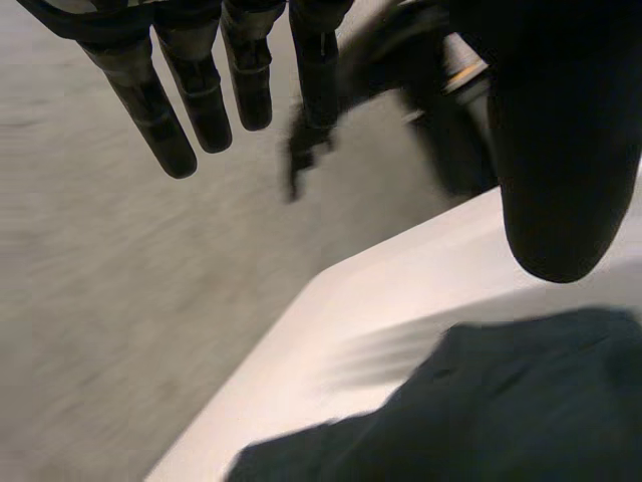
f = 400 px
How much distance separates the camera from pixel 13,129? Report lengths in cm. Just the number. 64.0
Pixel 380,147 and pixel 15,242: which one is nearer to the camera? pixel 15,242
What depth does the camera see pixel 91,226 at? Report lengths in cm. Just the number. 66.8
